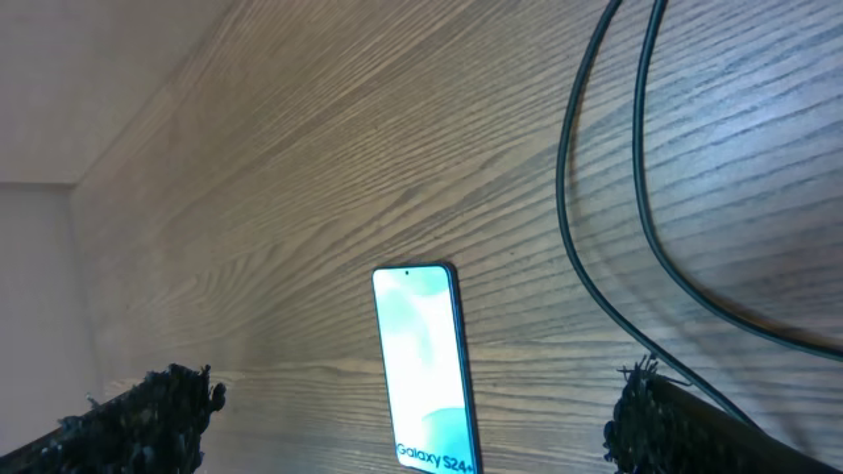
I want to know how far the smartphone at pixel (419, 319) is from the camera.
31.2cm
